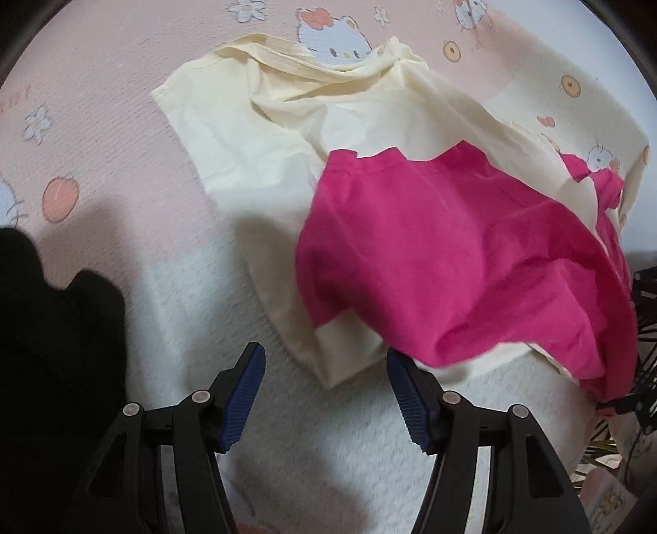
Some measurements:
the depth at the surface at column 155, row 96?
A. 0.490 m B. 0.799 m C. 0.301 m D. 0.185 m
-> D.
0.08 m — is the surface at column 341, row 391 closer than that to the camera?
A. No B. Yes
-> A.
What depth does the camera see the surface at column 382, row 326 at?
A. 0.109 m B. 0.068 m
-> A.
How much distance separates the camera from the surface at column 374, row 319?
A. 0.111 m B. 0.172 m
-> A.
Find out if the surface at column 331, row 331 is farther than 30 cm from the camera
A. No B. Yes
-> A.
